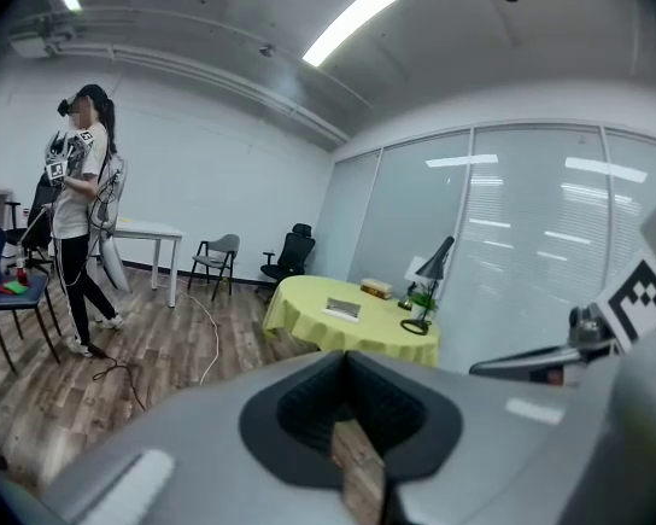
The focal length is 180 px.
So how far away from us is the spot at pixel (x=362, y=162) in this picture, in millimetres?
2338 millimetres.
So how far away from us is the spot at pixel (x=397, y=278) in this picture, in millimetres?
1618 millimetres.
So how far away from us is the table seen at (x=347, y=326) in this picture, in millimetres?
700 millimetres.
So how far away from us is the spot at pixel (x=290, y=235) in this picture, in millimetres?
2875 millimetres.
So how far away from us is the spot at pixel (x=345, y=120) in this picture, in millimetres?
2792 millimetres.
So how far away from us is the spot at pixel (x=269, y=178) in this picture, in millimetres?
2669 millimetres.
